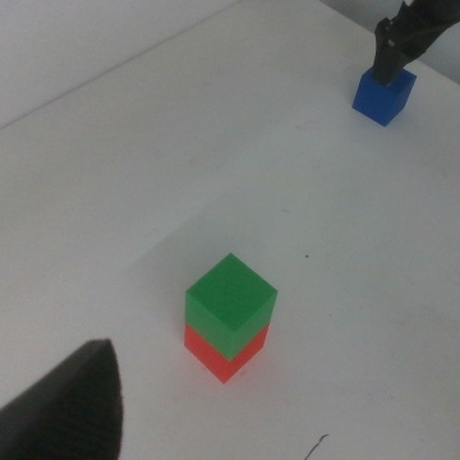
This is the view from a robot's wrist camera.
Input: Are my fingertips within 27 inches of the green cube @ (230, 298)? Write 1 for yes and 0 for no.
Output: 1
